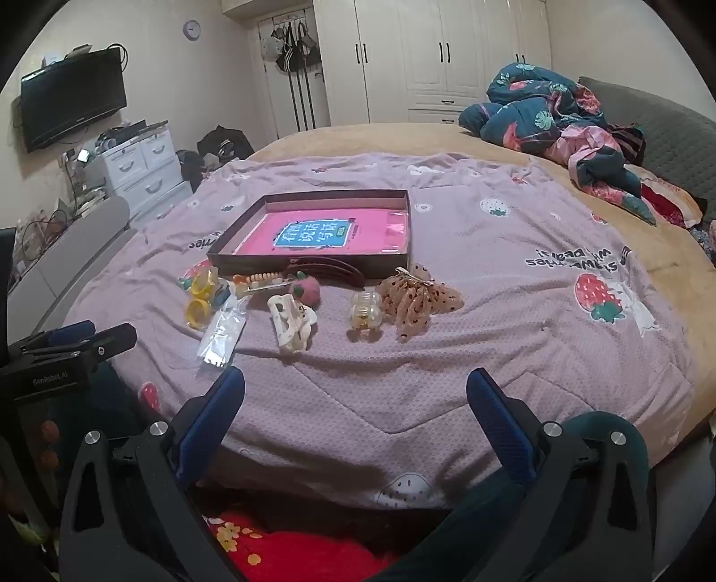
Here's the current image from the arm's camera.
In the depth comparison of point <432, 240> and point <532, 274>, the closer one is point <532, 274>.
The distance of point <356, 439> from point <240, 189> is about 70.2 centimeters.
In camera coordinates, point <517, 158> has a depth of 85.0 centimeters.
The distance from the camera to point <287, 257> comes out to 34.9 centimeters.
Measured from the camera, point <356, 439> is 20.9 centimeters away.
